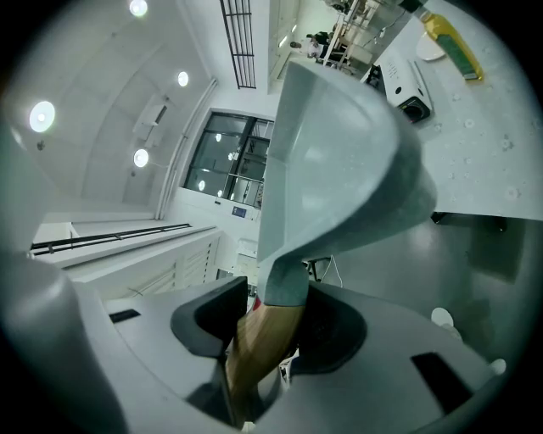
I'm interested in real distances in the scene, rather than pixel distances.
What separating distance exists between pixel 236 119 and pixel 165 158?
282.9 centimetres

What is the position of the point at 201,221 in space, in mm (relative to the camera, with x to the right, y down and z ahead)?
(-2228, 208, 3834)

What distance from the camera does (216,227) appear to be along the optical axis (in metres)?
3.87

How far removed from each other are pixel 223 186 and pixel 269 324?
4354 mm

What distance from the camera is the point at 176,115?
3048 millimetres

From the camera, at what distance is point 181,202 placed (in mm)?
3766

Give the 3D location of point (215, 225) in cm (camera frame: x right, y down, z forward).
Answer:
(-173.7, 34.0, 387.6)

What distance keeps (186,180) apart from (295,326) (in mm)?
5031

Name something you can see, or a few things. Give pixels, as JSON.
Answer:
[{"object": "pan", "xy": [339, 161]}]

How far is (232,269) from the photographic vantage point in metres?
3.89

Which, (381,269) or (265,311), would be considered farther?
(381,269)

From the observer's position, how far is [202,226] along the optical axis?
3.40 meters

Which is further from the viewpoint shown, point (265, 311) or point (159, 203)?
point (159, 203)

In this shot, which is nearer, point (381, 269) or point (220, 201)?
point (381, 269)

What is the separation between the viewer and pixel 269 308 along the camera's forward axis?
0.07 m

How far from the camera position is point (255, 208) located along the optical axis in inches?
156.64

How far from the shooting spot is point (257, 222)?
397.9 centimetres

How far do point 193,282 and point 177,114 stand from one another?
17.522 feet
